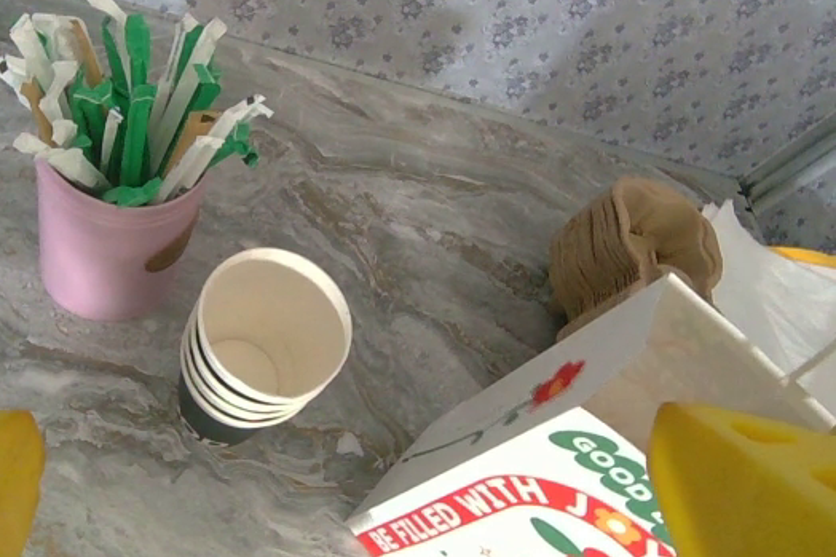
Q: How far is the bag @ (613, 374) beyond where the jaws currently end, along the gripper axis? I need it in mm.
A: 134 mm
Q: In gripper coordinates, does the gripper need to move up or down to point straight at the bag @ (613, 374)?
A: down
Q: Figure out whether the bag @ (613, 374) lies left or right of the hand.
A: right
